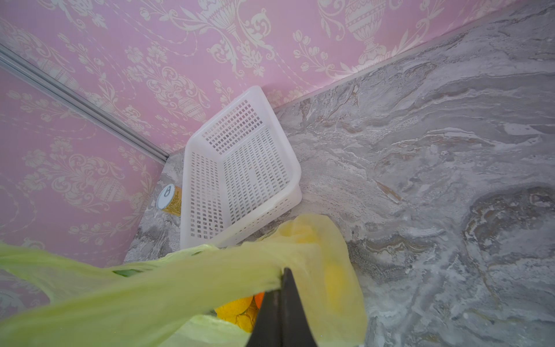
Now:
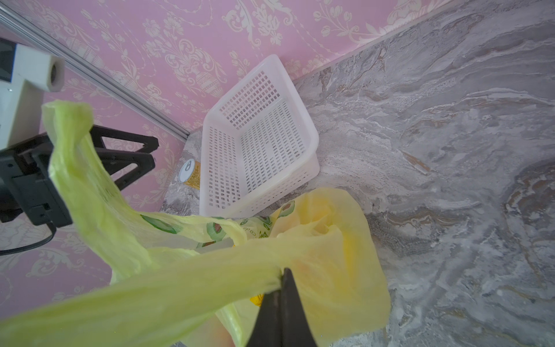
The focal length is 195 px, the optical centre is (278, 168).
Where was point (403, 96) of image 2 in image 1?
[375, 130]
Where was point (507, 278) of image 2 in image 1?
[471, 301]
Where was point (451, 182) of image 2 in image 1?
[419, 211]
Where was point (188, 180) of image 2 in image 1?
[167, 207]
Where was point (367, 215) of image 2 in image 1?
[347, 242]
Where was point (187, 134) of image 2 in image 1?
[167, 155]
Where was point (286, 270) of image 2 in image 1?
on the gripper
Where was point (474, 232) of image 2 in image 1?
[441, 258]
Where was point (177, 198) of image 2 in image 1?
[154, 225]
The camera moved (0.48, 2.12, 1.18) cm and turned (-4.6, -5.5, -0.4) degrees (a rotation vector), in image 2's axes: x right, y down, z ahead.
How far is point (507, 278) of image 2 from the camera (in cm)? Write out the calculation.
In image 1: (471, 301)
Lens distortion: small, but non-square pixels can throw off triangulation
Estimated depth ≈ 20.1 cm
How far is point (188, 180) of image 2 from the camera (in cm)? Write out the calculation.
In image 1: (167, 207)
Lens distortion: small
Corrected for the turn = (167, 207) rotated by (4.6, 5.5, 0.4) degrees = (192, 189)
Parallax in y = 189 - 180 = 9 px, too small to triangulate
Estimated depth ≈ 57.0 cm
